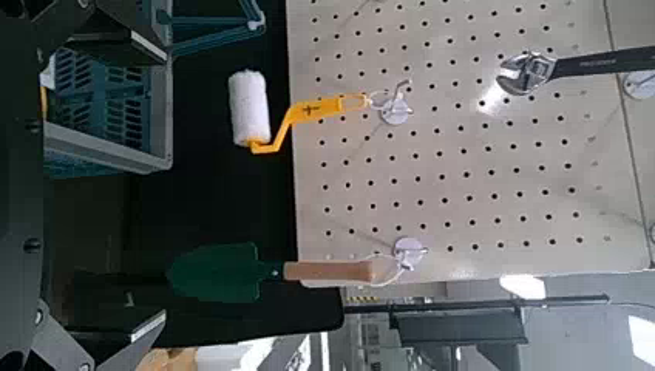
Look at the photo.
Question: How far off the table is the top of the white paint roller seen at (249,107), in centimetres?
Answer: about 8.3cm

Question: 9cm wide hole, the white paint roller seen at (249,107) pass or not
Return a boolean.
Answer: true

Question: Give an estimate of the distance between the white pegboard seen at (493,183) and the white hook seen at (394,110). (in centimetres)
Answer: about 14.8cm

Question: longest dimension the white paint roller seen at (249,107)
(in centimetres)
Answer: about 8.2cm

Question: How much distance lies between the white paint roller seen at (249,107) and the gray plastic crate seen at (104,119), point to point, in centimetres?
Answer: about 15.6cm

